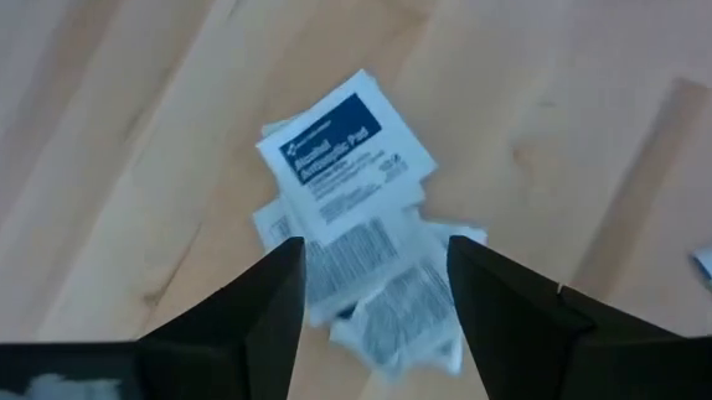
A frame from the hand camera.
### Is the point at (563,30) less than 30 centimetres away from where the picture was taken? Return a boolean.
True

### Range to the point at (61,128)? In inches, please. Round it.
Close to 7 inches.

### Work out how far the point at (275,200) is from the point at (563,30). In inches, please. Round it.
Close to 5 inches.

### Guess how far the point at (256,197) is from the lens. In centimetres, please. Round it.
Approximately 16 centimetres.

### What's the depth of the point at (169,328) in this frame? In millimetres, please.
It's 61 millimetres away.

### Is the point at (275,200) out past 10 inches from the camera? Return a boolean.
False

